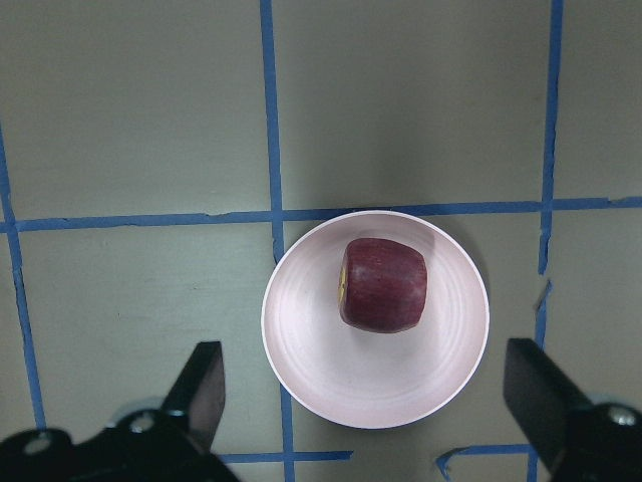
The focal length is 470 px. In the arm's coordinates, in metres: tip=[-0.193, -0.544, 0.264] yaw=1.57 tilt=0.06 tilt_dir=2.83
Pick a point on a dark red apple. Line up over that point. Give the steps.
Dark red apple: pixel (384, 284)
Going straight down, the gripper lands at: (344, 247)
Error right in the picture ~ 0.029 m
Error up in the picture ~ -0.023 m
Picture right, in the arm's axes = (cos(yaw), sin(yaw)) = (cos(1.57), sin(1.57)) = (0.001, 1.000)
Picture up, in the arm's axes = (-sin(yaw), cos(yaw)) = (-1.000, 0.001)
Move = error right * picture right + error up * picture up = 0.029 * (0.001, 1.000) + (-0.023) * (-1.000, 0.001) = (0.023, 0.029) m
Goal = tip + move = (-0.193, -0.544) + (0.023, 0.029) = (-0.170, -0.515) m
Distance to move = sqrt(0.023**2 + 0.029**2) = 0.037 m
Lined up before the move (within 0.02 m)? 0.037 >= 0.02, so no
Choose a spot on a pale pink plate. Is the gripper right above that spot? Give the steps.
Pale pink plate: pixel (371, 387)
Going straight down, the gripper lands at: (344, 247)
Error right in the picture ~ 0.026 m
Error up in the picture ~ -0.139 m
Picture right, in the arm's axes = (cos(yaw), sin(yaw)) = (cos(1.57), sin(1.57)) = (0.001, 1.000)
Picture up, in the arm's axes = (-sin(yaw), cos(yaw)) = (-1.000, 0.001)
Move = error right * picture right + error up * picture up = 0.026 * (0.001, 1.000) + (-0.139) * (-1.000, 0.001) = (0.139, 0.026) m
Goal = tip + move = (-0.193, -0.544) + (0.139, 0.026) = (-0.054, -0.518) m
Distance to move = sqrt(0.139**2 + 0.026**2) = 0.141 m
Lined up (within 0.02 m)? 0.141 >= 0.02, so no
